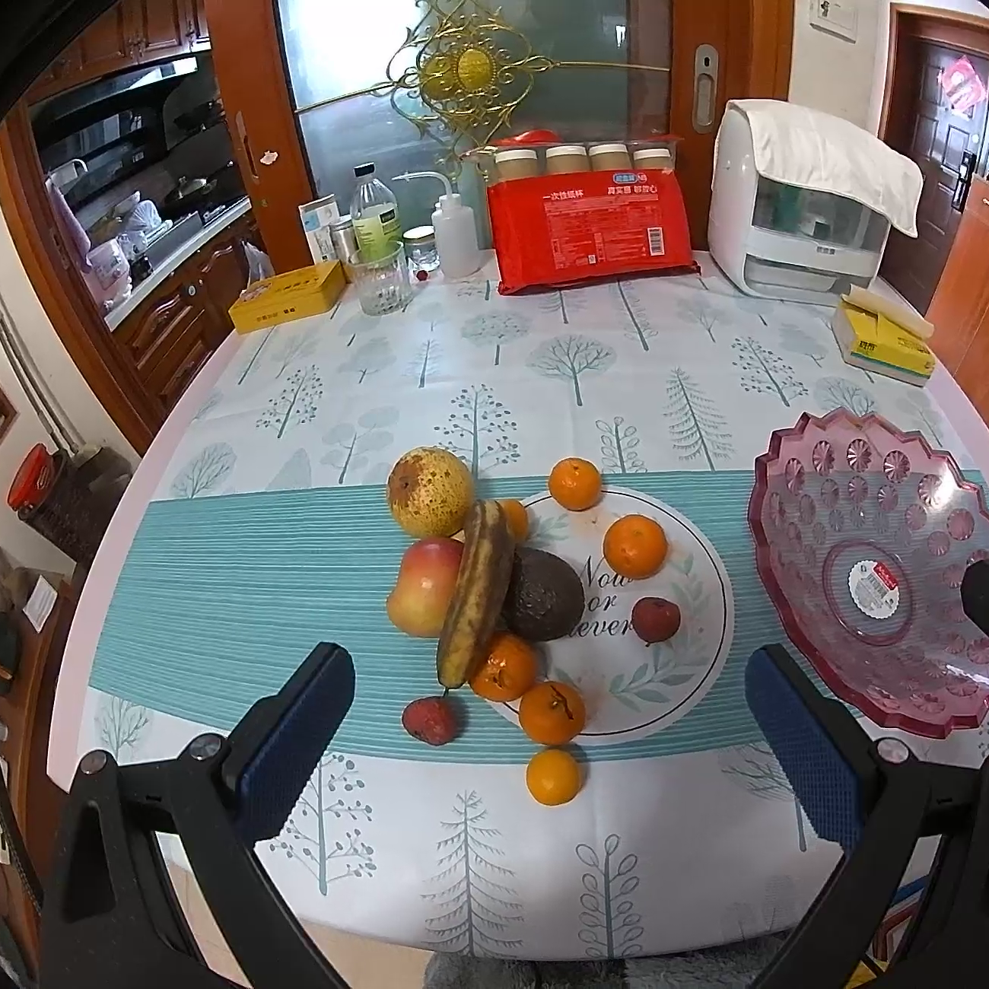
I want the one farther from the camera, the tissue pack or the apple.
the tissue pack
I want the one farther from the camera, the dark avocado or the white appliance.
the white appliance
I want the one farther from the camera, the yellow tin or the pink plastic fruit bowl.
the yellow tin
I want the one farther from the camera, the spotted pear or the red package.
the red package
